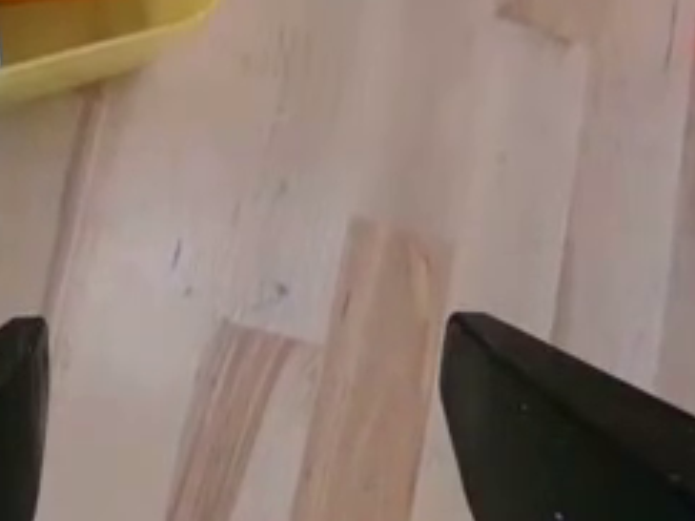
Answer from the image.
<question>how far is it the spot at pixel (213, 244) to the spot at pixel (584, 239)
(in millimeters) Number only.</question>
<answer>149</answer>
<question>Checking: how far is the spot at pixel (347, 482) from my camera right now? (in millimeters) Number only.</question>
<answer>339</answer>
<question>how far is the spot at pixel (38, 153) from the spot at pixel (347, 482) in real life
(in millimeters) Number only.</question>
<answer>159</answer>
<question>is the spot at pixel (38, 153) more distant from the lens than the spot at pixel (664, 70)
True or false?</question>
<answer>False</answer>
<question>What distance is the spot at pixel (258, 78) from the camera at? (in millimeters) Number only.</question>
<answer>340</answer>
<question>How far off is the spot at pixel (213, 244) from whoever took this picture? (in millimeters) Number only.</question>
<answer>328</answer>
